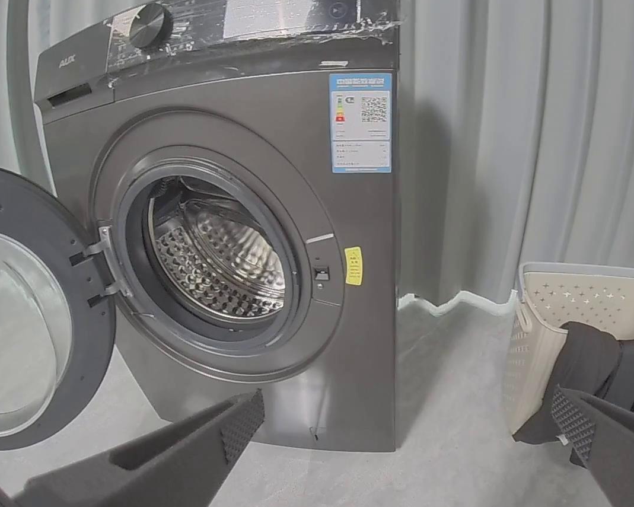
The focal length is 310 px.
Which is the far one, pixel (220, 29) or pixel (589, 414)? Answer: pixel (220, 29)
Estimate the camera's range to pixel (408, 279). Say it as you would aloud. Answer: one hundred five centimetres
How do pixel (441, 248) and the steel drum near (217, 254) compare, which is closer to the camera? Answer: the steel drum near (217, 254)
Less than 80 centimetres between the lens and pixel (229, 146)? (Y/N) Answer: Y
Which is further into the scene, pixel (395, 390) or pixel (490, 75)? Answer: pixel (490, 75)
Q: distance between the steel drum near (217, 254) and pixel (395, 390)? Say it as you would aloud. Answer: fifty-four centimetres
